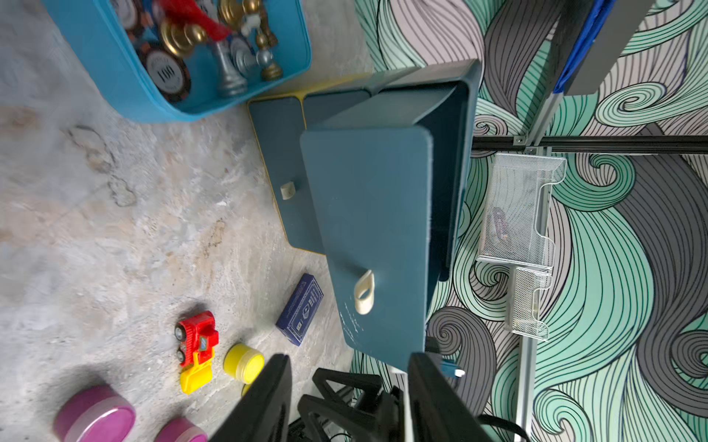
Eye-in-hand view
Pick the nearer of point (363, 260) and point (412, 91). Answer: point (363, 260)
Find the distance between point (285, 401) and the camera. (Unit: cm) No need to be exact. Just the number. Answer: 9
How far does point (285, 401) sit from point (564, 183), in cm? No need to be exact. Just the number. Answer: 87
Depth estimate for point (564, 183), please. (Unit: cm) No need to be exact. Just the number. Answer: 68
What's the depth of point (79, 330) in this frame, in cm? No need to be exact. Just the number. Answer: 17
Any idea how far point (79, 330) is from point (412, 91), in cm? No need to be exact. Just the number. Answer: 29
